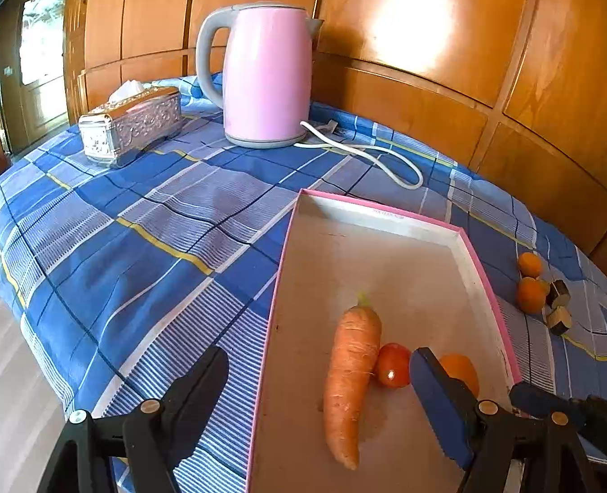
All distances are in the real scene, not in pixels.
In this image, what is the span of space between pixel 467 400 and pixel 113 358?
20.2cm

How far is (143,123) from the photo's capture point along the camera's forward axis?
1.214ft

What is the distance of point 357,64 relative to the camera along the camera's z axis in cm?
45.6

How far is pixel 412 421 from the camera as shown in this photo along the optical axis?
144 mm

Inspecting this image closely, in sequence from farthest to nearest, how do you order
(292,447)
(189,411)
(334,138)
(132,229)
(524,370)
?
(334,138) > (132,229) > (524,370) > (292,447) > (189,411)

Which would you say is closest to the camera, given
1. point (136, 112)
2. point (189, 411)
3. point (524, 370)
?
point (189, 411)

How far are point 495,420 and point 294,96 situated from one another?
44.1 cm

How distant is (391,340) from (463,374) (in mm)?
63

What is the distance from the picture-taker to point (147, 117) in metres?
0.371

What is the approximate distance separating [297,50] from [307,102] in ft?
0.319

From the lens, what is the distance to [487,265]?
0.949 ft

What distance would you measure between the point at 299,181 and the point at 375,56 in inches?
12.99

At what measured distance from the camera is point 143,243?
236 mm

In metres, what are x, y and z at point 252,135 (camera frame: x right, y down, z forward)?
(-0.080, -0.176, 0.405)

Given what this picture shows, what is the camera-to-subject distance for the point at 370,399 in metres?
0.154

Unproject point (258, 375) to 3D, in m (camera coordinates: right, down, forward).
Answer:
(-0.030, 0.082, 0.162)

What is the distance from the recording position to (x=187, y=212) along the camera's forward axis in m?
0.279

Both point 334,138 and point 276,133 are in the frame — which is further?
point 334,138

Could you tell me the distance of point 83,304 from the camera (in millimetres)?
175

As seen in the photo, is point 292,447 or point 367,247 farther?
point 367,247

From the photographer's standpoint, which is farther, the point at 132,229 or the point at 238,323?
the point at 132,229

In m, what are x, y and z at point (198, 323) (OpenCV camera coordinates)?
(-0.076, 0.053, 0.183)
